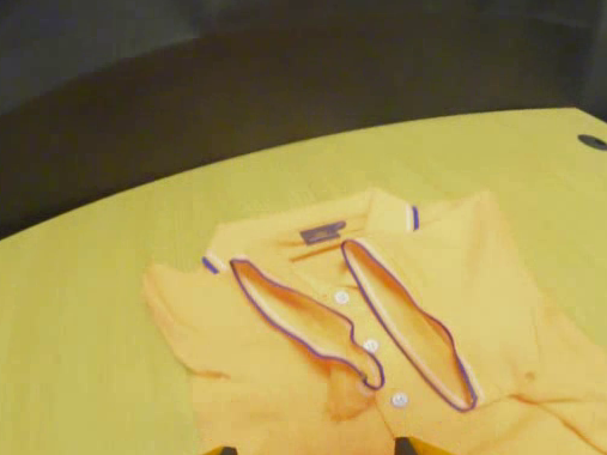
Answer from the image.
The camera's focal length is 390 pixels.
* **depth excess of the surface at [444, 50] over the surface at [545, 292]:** 9.0 inches
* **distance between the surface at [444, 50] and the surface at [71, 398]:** 24.5 inches
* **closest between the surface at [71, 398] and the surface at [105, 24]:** the surface at [71, 398]
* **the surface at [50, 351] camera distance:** 10.3 inches
